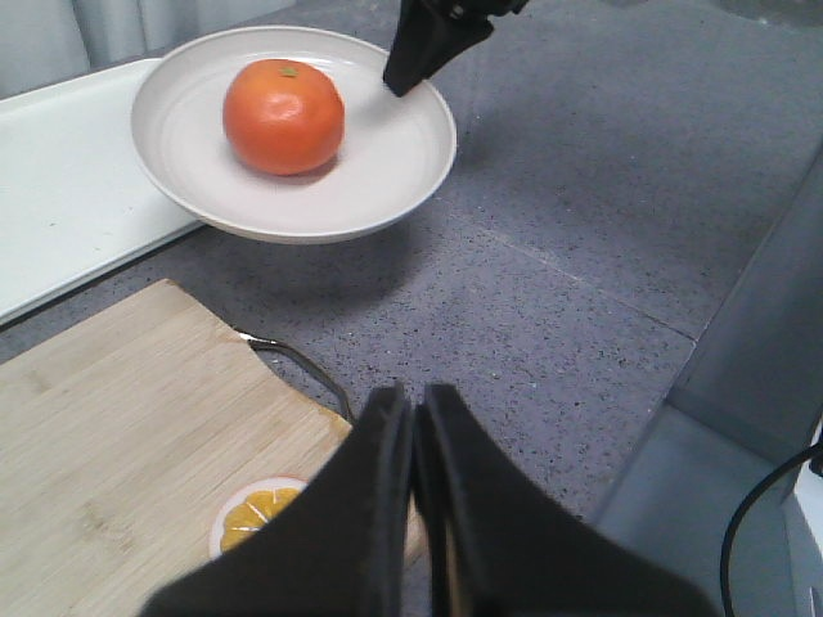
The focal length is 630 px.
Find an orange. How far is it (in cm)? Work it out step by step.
Position in the image: (284, 112)
Endpoints: (223, 116), (343, 116)
Apparent size = 343 - 223 = 120 px
True size: about 7.0 cm
Depth = focal length * true size / apparent size = 630 * 7.0 / 120 = 36.8 cm
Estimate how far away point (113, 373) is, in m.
0.36
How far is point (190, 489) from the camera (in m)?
0.31
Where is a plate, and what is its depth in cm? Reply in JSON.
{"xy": [395, 154], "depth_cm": 41.5}
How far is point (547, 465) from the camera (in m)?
0.35
